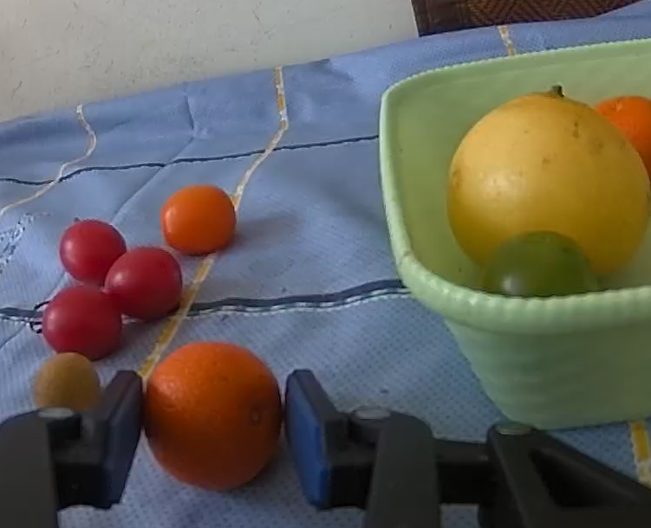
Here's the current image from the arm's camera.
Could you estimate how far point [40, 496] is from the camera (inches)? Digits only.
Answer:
2.7
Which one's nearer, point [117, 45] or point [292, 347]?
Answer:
point [292, 347]
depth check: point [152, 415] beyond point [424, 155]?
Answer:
No
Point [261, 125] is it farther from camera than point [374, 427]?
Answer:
Yes
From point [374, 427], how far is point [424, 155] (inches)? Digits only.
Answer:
6.5
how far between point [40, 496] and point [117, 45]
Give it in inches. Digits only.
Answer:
18.1
